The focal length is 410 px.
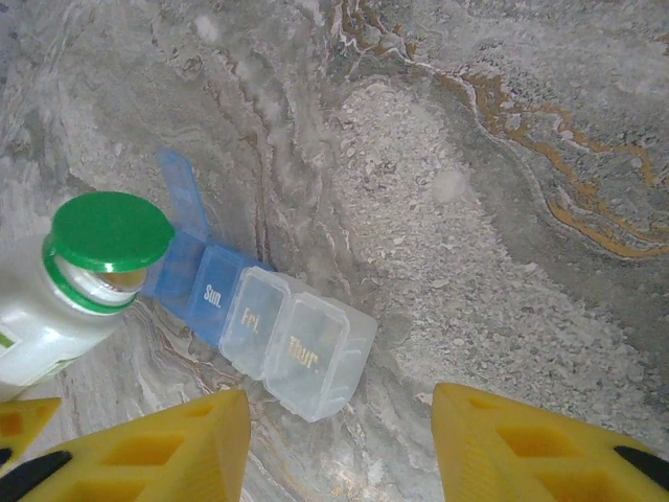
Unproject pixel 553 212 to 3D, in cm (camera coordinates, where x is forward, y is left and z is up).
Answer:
(12.3, -6.6, 1.2)

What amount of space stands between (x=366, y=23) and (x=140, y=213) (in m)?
0.125

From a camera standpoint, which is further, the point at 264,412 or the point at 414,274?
the point at 264,412

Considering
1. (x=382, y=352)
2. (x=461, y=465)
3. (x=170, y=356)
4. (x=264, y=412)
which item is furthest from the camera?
(x=170, y=356)

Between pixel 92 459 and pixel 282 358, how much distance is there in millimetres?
91

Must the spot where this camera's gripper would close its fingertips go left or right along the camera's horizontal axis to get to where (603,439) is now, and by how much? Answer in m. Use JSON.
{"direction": "right", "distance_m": 0.042}

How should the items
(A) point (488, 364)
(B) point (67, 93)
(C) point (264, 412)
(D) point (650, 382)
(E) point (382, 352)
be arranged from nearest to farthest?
1. (D) point (650, 382)
2. (A) point (488, 364)
3. (E) point (382, 352)
4. (C) point (264, 412)
5. (B) point (67, 93)

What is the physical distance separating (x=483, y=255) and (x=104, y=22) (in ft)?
1.283

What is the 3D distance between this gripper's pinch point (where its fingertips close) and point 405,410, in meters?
0.058

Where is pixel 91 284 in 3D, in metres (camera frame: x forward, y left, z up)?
(0.146, 0.088, -0.012)

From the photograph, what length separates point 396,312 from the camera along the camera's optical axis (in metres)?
0.150

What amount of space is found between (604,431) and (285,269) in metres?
0.138

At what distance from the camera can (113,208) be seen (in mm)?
156

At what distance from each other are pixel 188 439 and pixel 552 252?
0.359 feet

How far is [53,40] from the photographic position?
0.429 m

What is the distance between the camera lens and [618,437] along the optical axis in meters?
0.066

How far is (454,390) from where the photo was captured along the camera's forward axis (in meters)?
0.086

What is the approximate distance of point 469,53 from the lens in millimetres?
147

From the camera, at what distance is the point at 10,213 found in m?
0.434

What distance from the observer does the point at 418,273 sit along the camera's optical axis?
0.147 m

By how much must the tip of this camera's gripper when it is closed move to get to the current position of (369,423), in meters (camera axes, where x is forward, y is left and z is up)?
(0.057, -0.011, -0.028)

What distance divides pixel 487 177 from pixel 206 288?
125mm

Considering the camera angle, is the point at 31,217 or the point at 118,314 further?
the point at 31,217

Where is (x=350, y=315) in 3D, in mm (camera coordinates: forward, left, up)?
(143, -5, -22)

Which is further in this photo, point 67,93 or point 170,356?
point 67,93

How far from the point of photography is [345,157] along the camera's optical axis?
17.4 centimetres

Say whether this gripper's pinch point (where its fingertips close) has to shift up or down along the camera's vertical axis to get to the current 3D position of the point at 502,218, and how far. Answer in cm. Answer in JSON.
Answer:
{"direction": "up", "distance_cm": 4.6}
